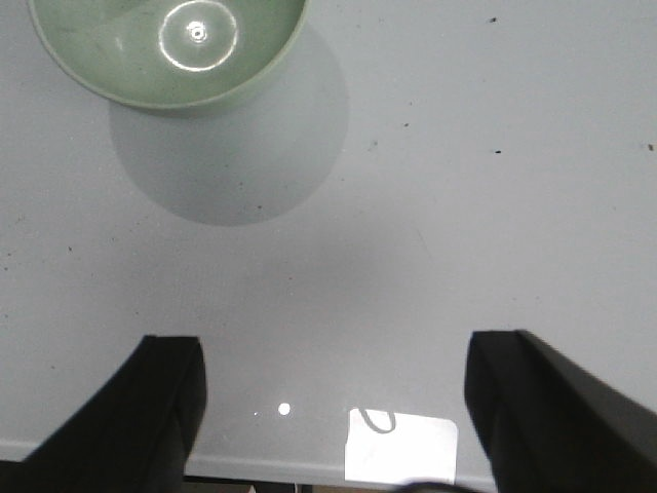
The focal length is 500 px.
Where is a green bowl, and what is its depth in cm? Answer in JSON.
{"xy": [168, 50], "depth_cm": 30.0}
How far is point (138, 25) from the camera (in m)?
0.30
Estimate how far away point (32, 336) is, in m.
0.27
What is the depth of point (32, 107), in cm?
29.2
